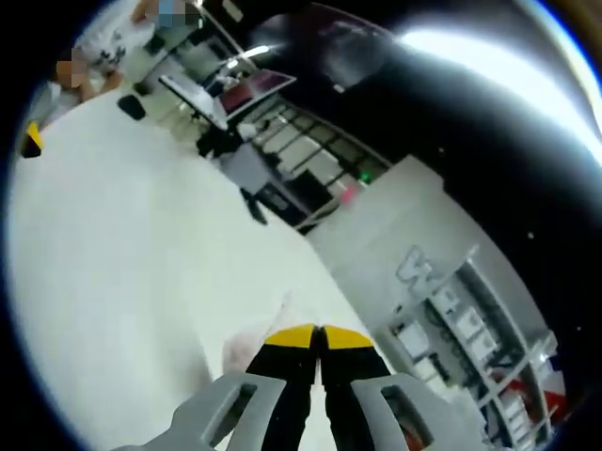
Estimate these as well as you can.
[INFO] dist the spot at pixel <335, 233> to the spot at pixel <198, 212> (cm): 253
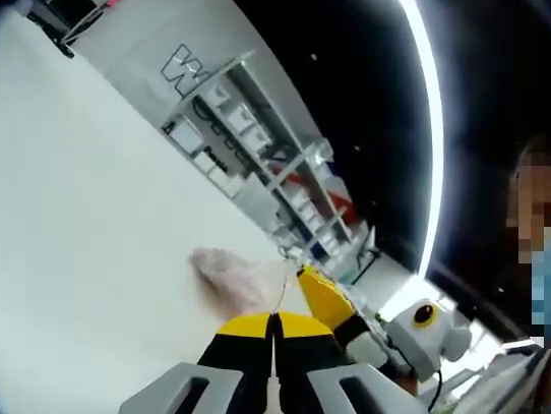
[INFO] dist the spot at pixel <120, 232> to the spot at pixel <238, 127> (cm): 235
